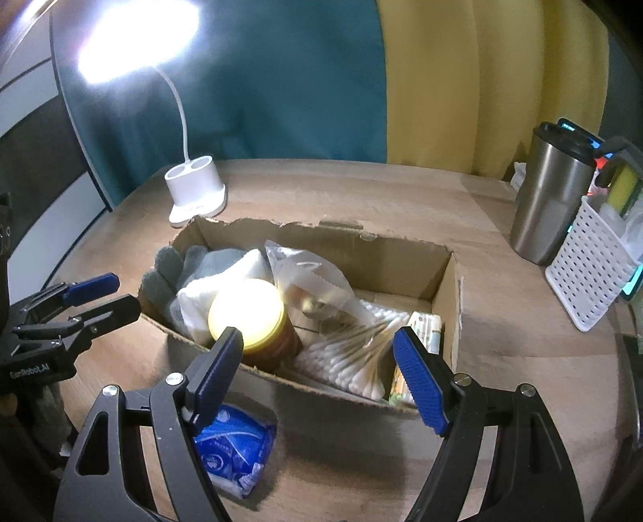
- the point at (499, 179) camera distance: 14.6 in
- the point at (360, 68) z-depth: 11.8 in
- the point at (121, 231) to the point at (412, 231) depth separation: 3.7 in
